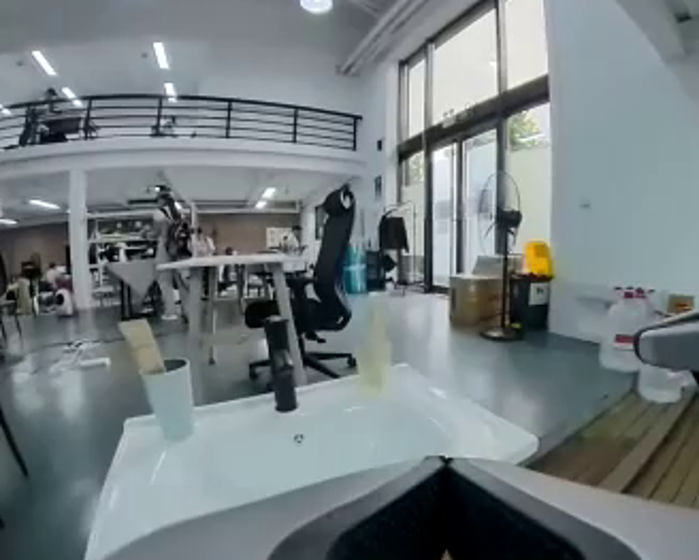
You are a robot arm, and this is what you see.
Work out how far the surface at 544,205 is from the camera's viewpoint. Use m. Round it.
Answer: About 2.9 metres
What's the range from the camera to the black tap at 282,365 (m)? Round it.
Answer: About 0.6 metres
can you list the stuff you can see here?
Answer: a white basin with a black tap, a cup, an office chair, a table, a fan, cardboard boxes and some plastic jugs.
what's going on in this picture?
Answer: a gripper is held over a white sink in a big open workspace with desks, an office chair, a standing fan and a mezzanine behind it.
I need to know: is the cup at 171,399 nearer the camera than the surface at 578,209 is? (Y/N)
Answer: Y
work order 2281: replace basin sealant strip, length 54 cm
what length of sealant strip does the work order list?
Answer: 54 cm
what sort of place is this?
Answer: a large open office or workshop
